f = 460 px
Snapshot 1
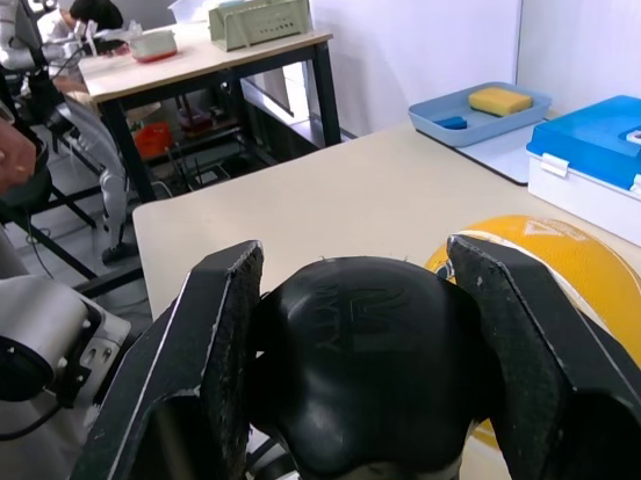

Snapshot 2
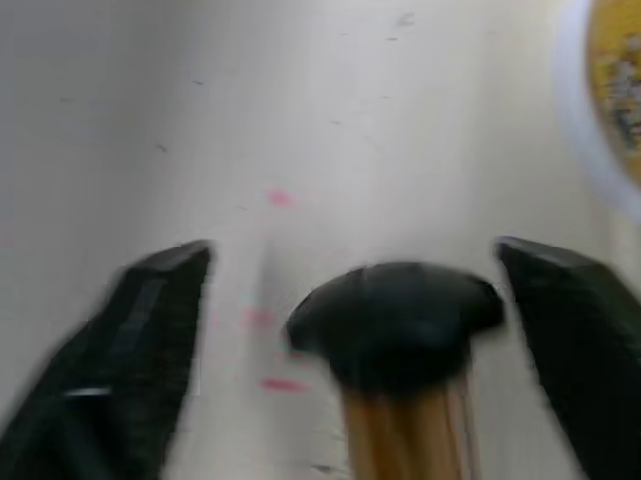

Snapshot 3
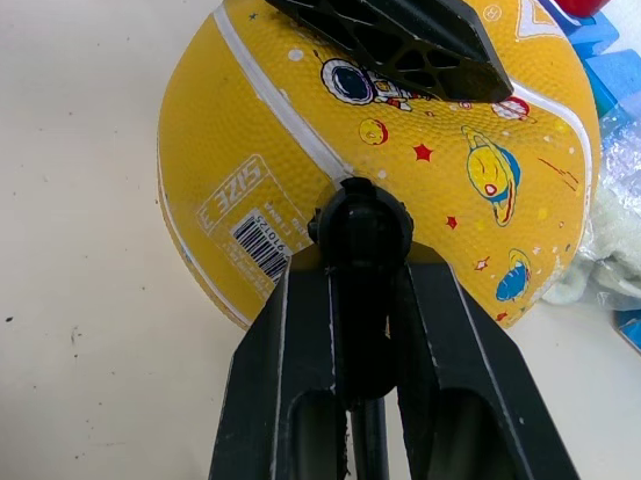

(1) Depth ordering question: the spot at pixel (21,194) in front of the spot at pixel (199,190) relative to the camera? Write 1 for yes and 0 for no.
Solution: 0
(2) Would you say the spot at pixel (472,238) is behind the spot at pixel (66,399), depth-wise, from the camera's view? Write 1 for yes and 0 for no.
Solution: 0
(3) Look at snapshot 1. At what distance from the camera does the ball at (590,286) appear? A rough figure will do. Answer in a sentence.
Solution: The ball at (590,286) is at a depth of 281 mm.
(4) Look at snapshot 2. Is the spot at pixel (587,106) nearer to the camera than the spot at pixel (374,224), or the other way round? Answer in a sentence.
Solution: Comparing the spot at pixel (374,224) with the spot at pixel (587,106), the nearer to the camera is the spot at pixel (374,224).
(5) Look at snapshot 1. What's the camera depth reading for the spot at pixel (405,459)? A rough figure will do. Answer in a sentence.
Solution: The estimated depth of the spot at pixel (405,459) from the camera is 67 mm.
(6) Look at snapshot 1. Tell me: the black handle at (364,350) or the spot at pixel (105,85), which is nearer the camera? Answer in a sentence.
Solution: Out of the black handle at (364,350) and the spot at pixel (105,85), closest to the camera is the black handle at (364,350).
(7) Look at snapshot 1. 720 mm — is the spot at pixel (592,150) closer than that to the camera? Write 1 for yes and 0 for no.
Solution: 1
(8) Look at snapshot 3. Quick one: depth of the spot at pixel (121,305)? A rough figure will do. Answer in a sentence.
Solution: The distance from the camera to the spot at pixel (121,305) comes out to 204 mm.
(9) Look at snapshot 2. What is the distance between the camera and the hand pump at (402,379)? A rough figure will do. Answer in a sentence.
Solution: The depth of the hand pump at (402,379) is 84 mm.
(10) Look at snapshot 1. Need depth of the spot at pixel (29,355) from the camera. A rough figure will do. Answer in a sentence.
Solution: From where the picture was taken, the spot at pixel (29,355) is about 287 mm away.
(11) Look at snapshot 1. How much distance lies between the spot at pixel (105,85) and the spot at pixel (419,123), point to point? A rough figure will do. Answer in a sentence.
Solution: The direct distance between the spot at pixel (105,85) and the spot at pixel (419,123) works out to 1015 mm.
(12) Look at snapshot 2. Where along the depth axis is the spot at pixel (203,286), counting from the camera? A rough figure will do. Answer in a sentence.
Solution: The estimated depth of the spot at pixel (203,286) from the camera is 95 mm.
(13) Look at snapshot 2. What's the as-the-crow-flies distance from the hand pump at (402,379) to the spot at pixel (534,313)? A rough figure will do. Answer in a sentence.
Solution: Measured in 3D, the distance from the hand pump at (402,379) to the spot at pixel (534,313) is 29 mm.
